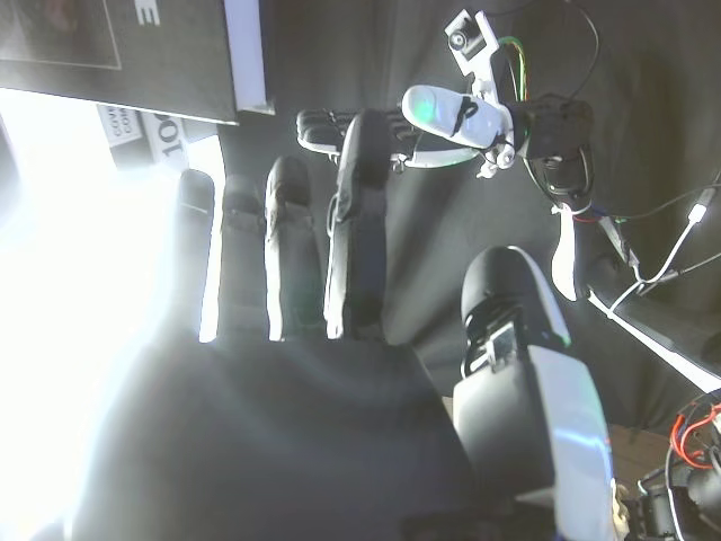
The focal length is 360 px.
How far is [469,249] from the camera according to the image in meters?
0.75

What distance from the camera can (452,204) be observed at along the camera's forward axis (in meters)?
0.72

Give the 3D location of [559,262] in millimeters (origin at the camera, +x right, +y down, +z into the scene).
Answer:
(292, -43, 525)

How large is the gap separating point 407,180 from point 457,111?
420mm

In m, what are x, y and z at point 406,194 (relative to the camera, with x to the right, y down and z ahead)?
(0.090, -0.196, 0.732)

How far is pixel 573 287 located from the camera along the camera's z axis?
0.51 m

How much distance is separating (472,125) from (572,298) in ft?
1.09

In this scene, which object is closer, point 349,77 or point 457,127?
point 457,127

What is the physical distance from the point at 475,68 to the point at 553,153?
129 millimetres

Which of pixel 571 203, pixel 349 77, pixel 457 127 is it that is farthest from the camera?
pixel 349 77

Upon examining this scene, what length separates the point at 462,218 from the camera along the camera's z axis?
725mm

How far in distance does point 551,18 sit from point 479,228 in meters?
0.37

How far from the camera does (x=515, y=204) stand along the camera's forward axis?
0.68 metres

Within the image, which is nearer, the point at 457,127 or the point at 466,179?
the point at 457,127

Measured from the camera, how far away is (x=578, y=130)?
1.248ft

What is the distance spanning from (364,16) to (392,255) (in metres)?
0.45

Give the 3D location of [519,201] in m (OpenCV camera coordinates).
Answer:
(0.301, -0.171, 0.679)

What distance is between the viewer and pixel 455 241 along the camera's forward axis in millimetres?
748

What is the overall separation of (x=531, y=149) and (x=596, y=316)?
1.680 feet

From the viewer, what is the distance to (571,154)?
397 mm

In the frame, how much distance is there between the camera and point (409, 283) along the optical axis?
31.87 inches

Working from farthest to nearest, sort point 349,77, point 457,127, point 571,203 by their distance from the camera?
point 349,77, point 571,203, point 457,127
